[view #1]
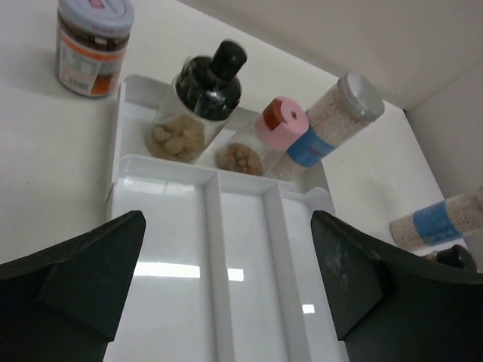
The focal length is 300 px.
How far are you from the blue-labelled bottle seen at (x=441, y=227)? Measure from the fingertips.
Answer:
41.1 centimetres.
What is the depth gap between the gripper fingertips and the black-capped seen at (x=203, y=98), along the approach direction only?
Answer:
13.1 centimetres.
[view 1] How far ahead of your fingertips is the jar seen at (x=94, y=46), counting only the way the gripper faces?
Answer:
18.0 centimetres.
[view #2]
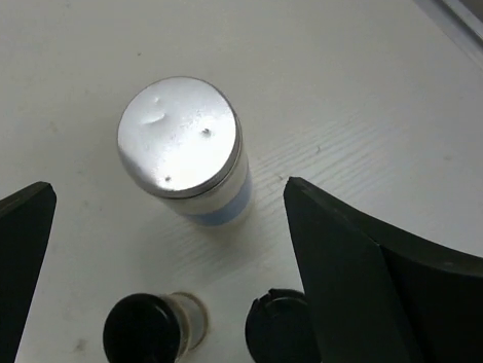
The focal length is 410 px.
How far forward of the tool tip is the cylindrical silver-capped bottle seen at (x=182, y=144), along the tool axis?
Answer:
3.4 centimetres.
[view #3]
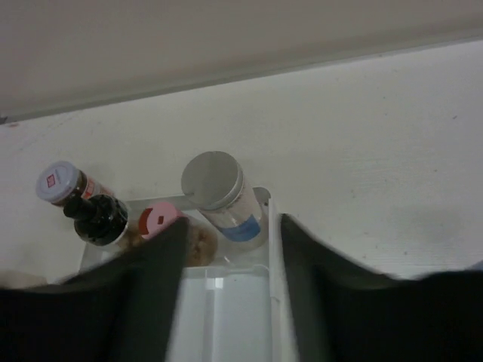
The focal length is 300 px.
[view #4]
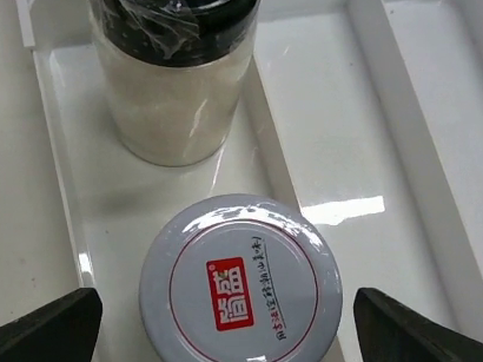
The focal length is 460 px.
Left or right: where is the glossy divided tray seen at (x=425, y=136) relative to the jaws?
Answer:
Right.
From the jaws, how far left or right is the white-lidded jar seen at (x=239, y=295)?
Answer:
0.5 centimetres right.
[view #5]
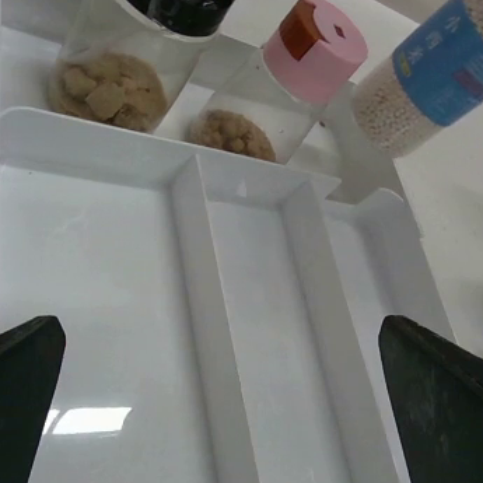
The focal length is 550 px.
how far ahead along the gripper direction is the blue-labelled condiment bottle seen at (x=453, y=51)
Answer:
20.0 centimetres.
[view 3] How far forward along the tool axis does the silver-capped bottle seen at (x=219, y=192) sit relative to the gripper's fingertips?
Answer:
8.3 centimetres.
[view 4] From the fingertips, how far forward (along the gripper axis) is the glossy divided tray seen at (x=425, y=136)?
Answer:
11.6 centimetres.
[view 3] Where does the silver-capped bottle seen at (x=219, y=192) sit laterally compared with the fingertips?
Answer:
1.5 centimetres left.
